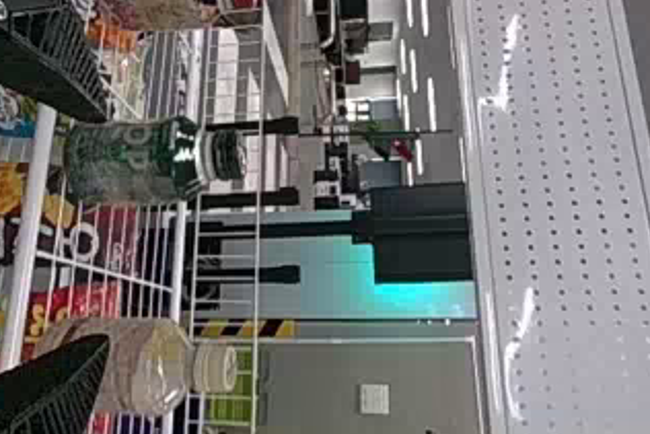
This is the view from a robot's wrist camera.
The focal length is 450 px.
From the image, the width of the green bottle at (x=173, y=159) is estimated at 2 inches.
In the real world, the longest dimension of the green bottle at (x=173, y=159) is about 5 inches.
